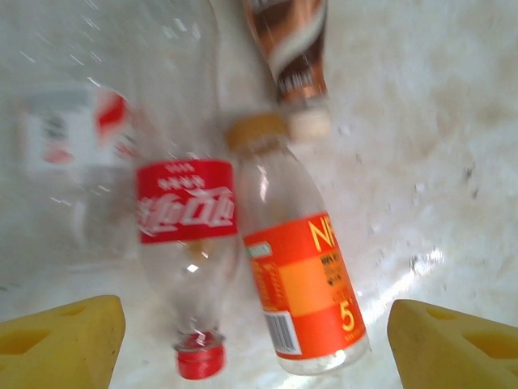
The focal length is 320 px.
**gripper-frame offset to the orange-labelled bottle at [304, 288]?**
Right 1.1 inches, down 2.0 inches, forward 2.7 inches.

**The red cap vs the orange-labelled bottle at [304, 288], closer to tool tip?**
The orange-labelled bottle.

